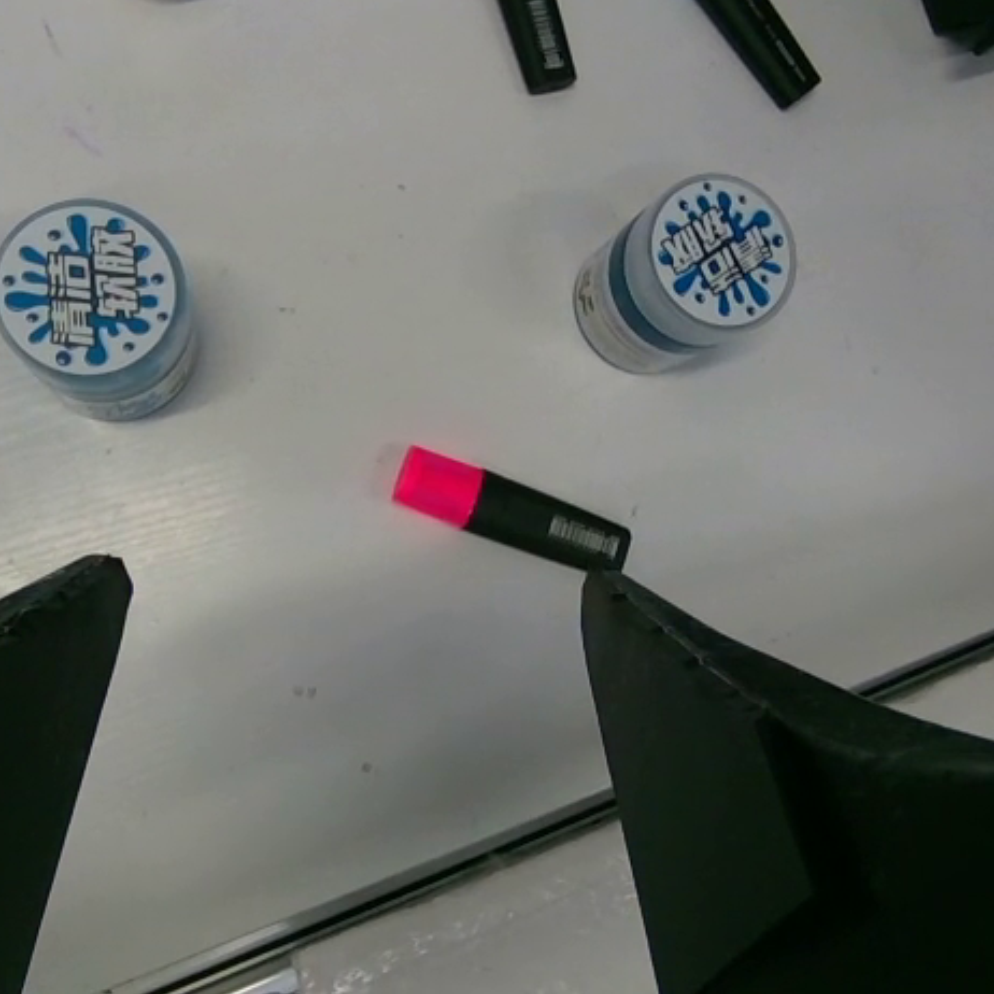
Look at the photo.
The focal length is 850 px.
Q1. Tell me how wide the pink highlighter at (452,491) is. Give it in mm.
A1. ~26 mm.

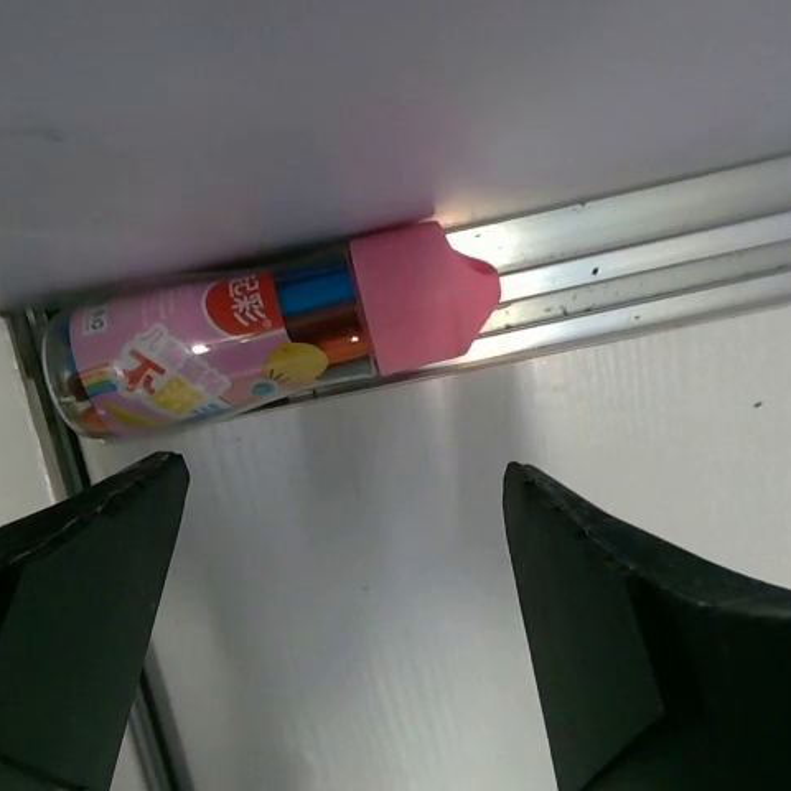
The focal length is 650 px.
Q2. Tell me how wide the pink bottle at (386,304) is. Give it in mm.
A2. ~37 mm.

